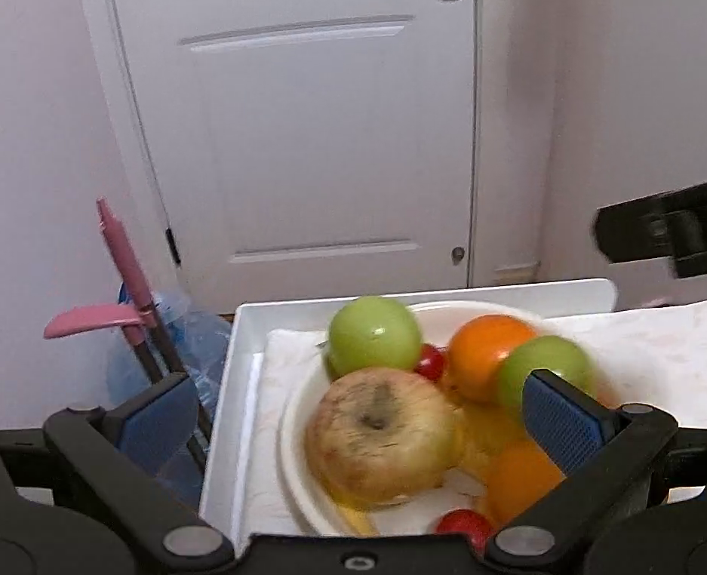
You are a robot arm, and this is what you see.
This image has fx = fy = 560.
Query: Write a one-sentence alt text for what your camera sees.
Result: An open robot gripper faces a white bowl of green, orange and red round produce on a white tray, with a white door behind.
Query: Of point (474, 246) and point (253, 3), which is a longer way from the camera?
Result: Point (474, 246) is more distant.
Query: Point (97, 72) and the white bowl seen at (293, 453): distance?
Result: roughly 108.3 cm
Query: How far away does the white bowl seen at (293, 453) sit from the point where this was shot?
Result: Approximately 28.6 cm.
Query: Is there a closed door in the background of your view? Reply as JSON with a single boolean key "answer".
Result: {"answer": true}
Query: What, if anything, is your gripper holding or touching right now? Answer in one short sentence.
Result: My gripper is open and doesn't appear to be holding anything.
